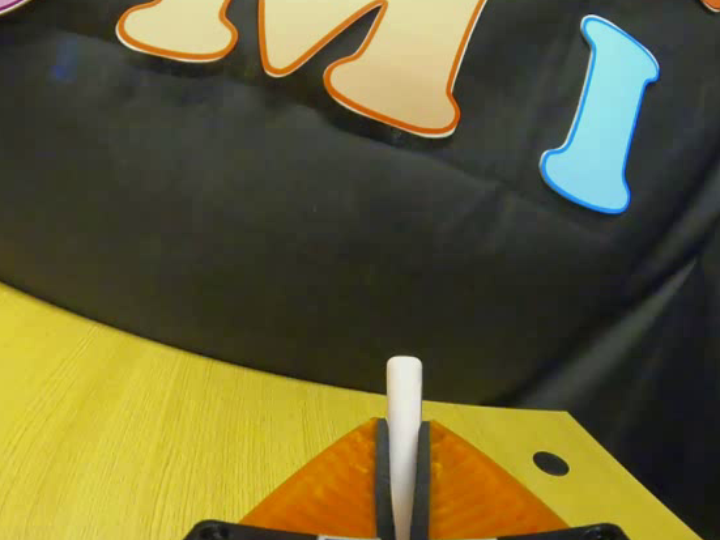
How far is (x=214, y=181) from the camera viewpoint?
0.395 m

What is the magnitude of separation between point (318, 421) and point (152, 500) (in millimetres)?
227

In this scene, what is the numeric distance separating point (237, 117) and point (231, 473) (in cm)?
37.6

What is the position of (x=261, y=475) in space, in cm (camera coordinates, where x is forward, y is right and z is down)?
(33.8, -9.6, 21.4)

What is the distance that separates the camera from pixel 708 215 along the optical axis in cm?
55.9

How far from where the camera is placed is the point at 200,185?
1.291 ft

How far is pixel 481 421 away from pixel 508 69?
530 mm

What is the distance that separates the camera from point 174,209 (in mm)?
399

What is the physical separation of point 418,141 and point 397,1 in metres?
0.177

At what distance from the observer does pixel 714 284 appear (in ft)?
1.900

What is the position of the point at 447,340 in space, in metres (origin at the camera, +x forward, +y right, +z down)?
(0.535, 0.114, 0.107)

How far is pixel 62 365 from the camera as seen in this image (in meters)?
0.346

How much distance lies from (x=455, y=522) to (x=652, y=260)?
2.238 ft

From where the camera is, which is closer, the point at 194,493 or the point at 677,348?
the point at 194,493

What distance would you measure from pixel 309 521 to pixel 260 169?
14.75 inches

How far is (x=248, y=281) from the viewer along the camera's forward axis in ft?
1.479

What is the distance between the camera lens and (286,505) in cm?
9.0

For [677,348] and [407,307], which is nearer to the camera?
[407,307]

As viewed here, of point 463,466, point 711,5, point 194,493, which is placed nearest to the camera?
point 463,466

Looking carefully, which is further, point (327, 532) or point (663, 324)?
point (663, 324)

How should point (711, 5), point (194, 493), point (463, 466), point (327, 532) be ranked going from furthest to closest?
1. point (711, 5)
2. point (194, 493)
3. point (463, 466)
4. point (327, 532)

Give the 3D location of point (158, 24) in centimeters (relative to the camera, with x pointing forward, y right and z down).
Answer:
(30.1, -20.3, -25.9)

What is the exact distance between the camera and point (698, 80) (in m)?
0.456
